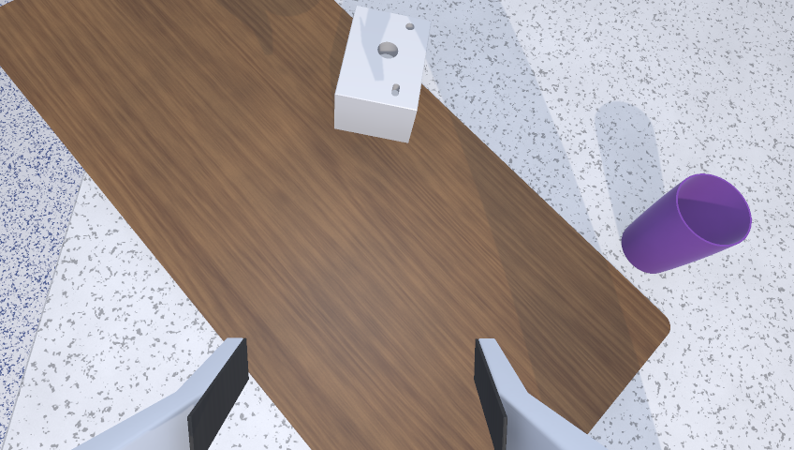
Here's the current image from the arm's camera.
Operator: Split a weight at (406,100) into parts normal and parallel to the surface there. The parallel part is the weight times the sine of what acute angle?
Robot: ~0 deg.
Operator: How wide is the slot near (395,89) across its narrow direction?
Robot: ~0.5 centimeters.
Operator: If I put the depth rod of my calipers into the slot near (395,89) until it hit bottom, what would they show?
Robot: ~0.7 centimeters.
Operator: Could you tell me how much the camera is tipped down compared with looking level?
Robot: ~67 deg.
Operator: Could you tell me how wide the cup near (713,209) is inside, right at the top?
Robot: ~4.5 centimeters.
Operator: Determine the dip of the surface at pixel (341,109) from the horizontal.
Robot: ~90 deg.
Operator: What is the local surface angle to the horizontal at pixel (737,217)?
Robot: ~89 deg.
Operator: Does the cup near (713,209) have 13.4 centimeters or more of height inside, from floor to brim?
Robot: No.
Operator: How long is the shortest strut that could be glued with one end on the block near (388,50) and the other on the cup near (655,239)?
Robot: ~16.6 centimeters.
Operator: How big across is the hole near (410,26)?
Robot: ~0.6 centimeters.
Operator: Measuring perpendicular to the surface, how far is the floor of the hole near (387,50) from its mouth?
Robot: ~1.2 centimeters.
